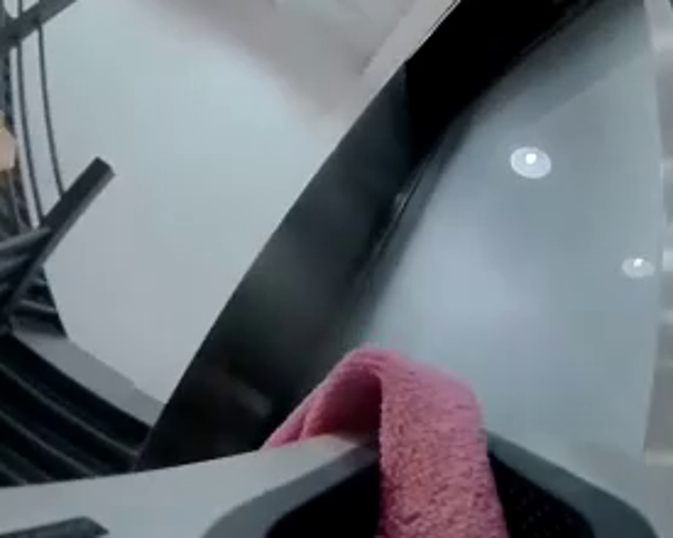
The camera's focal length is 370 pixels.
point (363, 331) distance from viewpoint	68 cm
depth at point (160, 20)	400 cm
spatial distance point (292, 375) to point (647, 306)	73 cm
